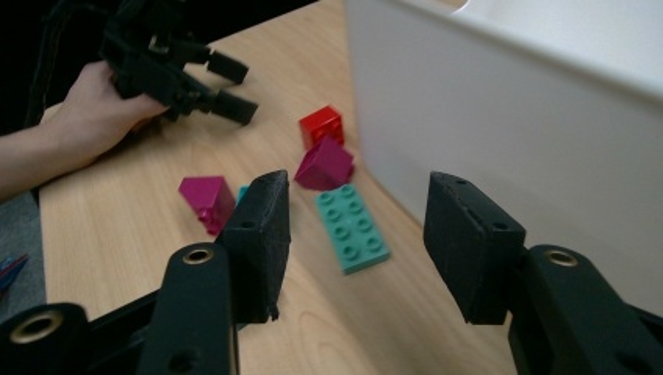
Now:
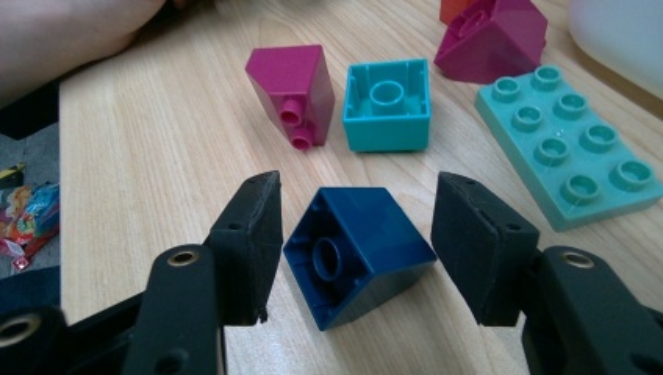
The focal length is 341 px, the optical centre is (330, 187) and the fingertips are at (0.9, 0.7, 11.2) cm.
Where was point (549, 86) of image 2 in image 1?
[346, 196]
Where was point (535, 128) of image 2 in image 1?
[336, 220]
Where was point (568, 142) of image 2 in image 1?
[350, 228]
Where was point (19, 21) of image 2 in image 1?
[20, 154]
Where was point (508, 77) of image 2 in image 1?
[328, 190]
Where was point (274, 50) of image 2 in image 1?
[196, 179]
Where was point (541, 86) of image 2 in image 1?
[342, 196]
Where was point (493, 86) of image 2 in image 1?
[319, 196]
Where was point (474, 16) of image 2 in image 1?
[316, 152]
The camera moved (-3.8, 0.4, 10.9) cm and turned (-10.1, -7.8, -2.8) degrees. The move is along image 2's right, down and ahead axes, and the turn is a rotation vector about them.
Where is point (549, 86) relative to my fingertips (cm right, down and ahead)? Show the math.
Match in image 1: (346, 196)
Lens distortion: small
Corrected for the turn = (346, 196) rotated by (10.1, 7.8, 2.8) degrees = (395, 137)
Shift in x = 395 - 549 = -154 px
Pixels from centre = 395 - 330 = 65 px
Depth = (focal length · move right - pixels from centre · move ahead) / shift = (341 · (-3.8) - 65 · 10.9) / (-154) = (-1295.8 - 708.5) / (-154) = -2004.3 / (-154) = 13.0 cm
Right of the camera = (x - centre x) · depth / focal length = (549 - 330) · 13.0 / 341 = 8.3 cm
Down from the camera = (y - centre y) · depth / focal length = (86 - 187) · 13.0 / 341 = -3.9 cm
From the fingertips = (right, down, depth) - fingertips = (8.3, -3.9, 13.0) - (0.9, 0.7, 11.2) = (7.4, -4.6, 1.8) cm
Is that point where the fingertips would close? no
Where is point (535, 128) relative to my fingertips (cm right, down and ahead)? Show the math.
Match in image 1: (336, 220)
Lens distortion: small
Corrected for the turn = (336, 220) rotated by (10.1, 7.8, 2.8) degrees = (383, 161)
Shift in x = 383 - 535 = -152 px
Pixels from centre = 383 - 330 = 53 px
Depth = (focal length · move right - pixels from centre · move ahead) / shift = (341 · (-3.8) - 53 · 10.9) / (-152) = (-1295.8 - 577.7) / (-152) = -1873.5 / (-152) = 12.3 cm
Right of the camera = (x - centre x) · depth / focal length = (535 - 330) · 12.3 / 341 = 7.4 cm
Down from the camera = (y - centre y) · depth / focal length = (128 - 187) · 12.3 / 341 = -2.1 cm
From the fingertips = (right, down, depth) - fingertips = (7.4, -2.1, 12.3) - (0.9, 0.7, 11.2) = (6.5, -2.8, 1.1) cm
Is that point where the fingertips would close? no
